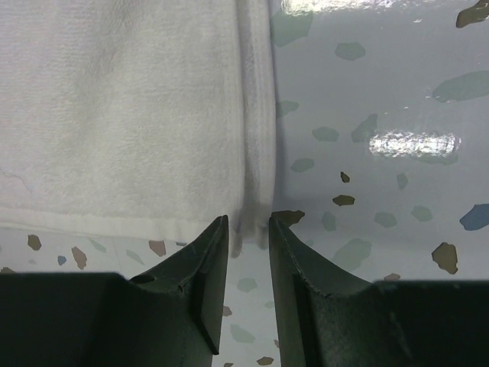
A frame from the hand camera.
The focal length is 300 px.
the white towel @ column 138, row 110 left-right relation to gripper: left
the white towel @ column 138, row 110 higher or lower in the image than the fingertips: higher
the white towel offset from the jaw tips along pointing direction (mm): 48
